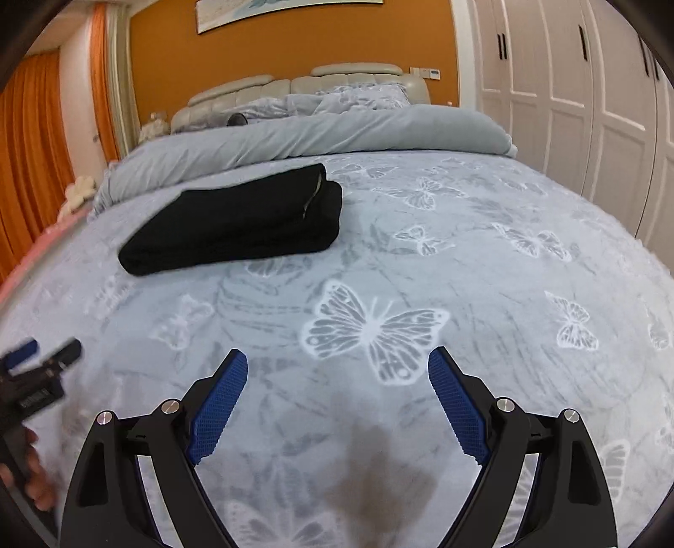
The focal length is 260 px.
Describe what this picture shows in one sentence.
A gripper with two blue-padded fingers is held over a bed with a pale butterfly-patterned cover, on which lies a folded black item, in a bedroom with an orange wall and white wardrobes.
Which has the larger distance to the camera, the spot at pixel (448,122) or the bedspread @ (464,253)?
the spot at pixel (448,122)
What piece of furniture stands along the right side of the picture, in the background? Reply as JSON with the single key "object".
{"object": "wardrobe"}
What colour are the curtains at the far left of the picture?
Orange
